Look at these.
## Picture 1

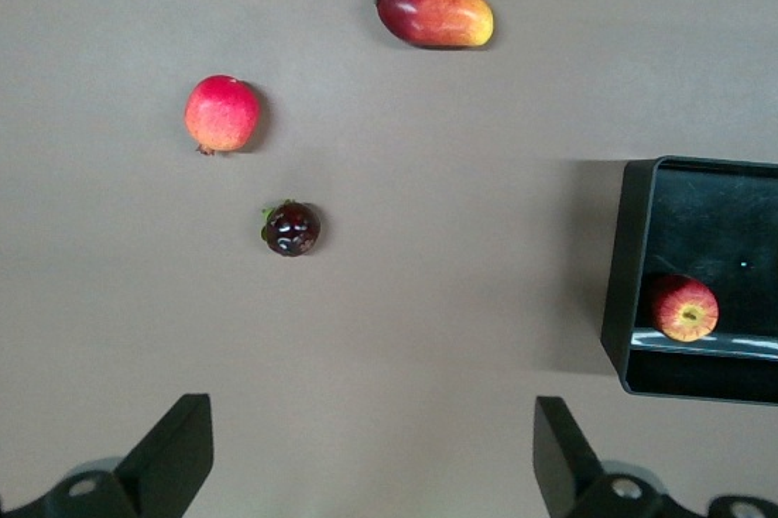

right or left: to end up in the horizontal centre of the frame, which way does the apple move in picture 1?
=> left
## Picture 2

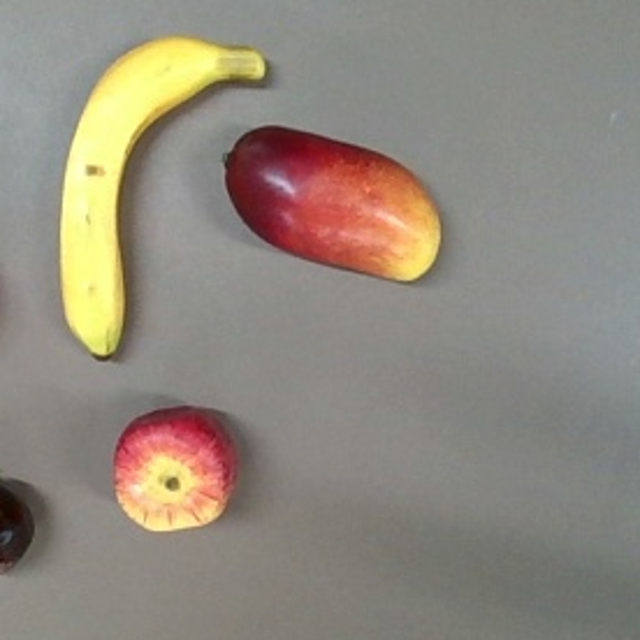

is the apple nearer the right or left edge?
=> left
